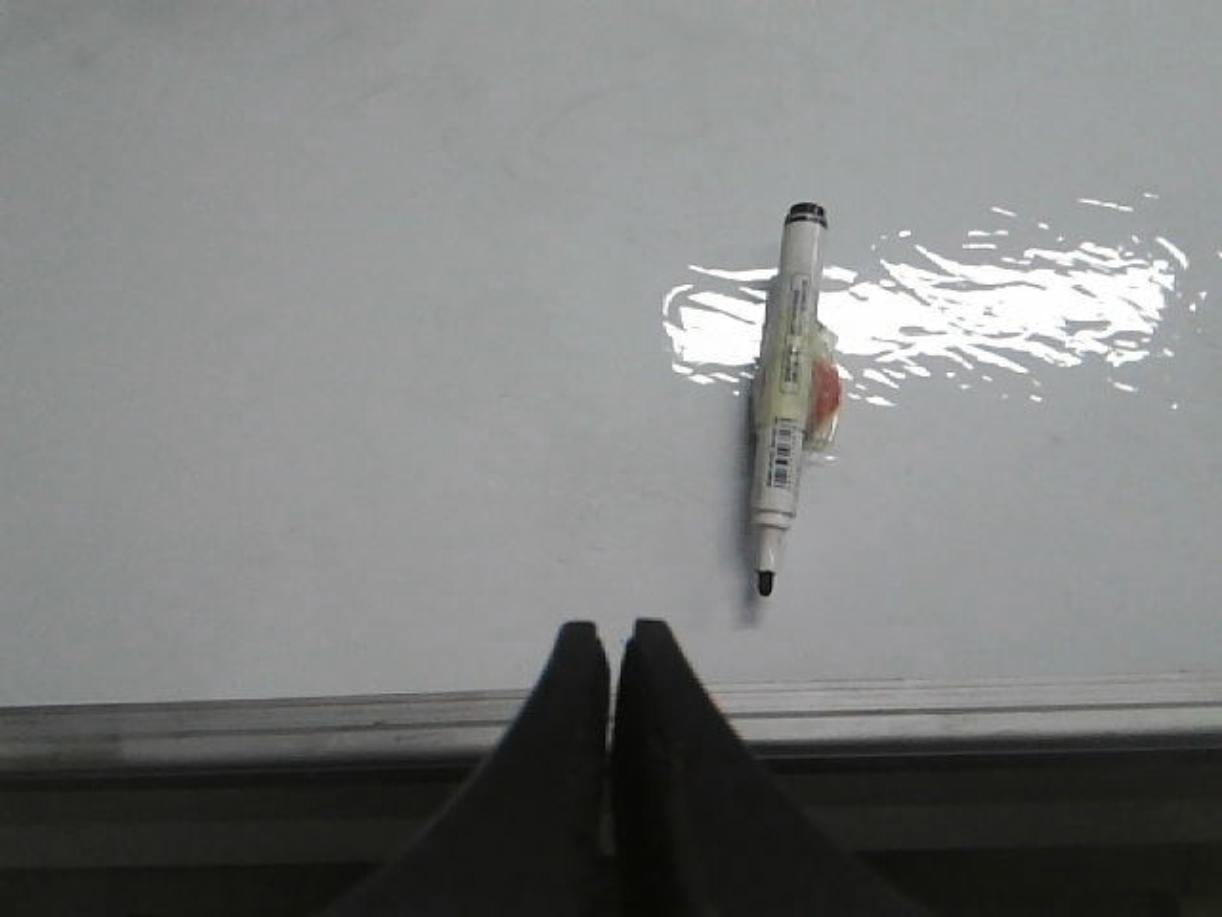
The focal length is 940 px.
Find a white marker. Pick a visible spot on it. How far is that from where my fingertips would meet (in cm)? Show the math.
Where the fingertips would meet: pixel (609, 688), depth ≈ 11.6 cm
White marker: pixel (795, 392), depth ≈ 30.7 cm
Ahead = object depth - fingertip depth = 30.7 - 11.6 = 19.1 cm
Right of the fingertips ≈ 6.0 cm
Down from the fingertips ≈ -4.2 cm
Straight-line distance = sqrt(ahead^2 + right^2 + down^2) = sqrt(19.1^2 + 6.0^2 + (-4.2)^2) = 20.5 cm
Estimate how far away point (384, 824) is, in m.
0.296
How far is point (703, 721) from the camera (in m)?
0.089
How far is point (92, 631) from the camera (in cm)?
30.4
